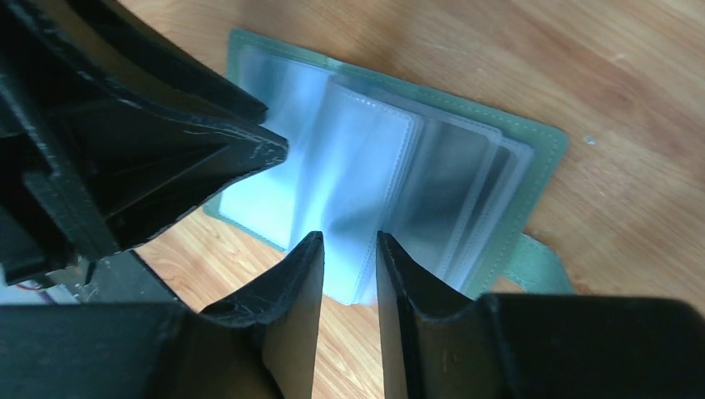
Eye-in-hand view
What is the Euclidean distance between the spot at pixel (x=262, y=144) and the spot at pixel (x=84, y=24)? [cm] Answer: 7.4
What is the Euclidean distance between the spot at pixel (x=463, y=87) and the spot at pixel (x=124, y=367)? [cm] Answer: 13.8
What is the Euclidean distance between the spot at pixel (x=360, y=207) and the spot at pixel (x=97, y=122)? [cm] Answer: 9.8
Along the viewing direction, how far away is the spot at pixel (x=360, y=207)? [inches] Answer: 6.1
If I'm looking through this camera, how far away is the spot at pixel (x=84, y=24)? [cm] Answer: 8.2
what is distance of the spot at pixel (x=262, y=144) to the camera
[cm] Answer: 15.0
